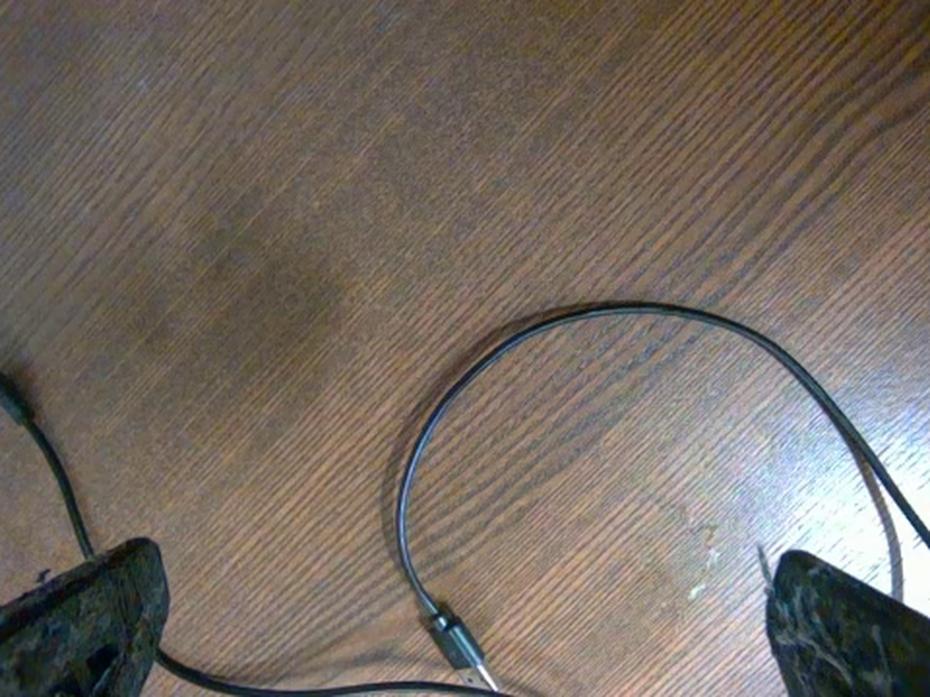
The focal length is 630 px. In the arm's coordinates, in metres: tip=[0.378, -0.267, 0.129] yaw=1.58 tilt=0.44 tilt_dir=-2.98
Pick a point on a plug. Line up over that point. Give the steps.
Plug: pixel (454, 639)
Going straight down, the gripper lands at: (501, 442)
Gap right in the image ~ -0.018 m
Gap up in the image ~ -0.073 m
Image right, in the arm's axes = (cos(yaw), sin(yaw)) = (cos(1.58), sin(1.58)) = (-0.009, 1.000)
Image up, in the arm's axes = (-sin(yaw), cos(yaw)) = (-1.000, -0.009)
Move = gap right * image right + gap up * image up = -0.018 * (-0.009, 1.000) + (-0.073) * (-1.000, -0.009) = (0.073, -0.017) m
New position = tip + move = (0.378, -0.267) + (0.073, -0.017) = (0.451, -0.284) m
Length of the move = sqrt(0.073**2 + (-0.017)**2) = 0.075 m
Lined up before the move (within 0.02 m)? 0.075 >= 0.02, so no
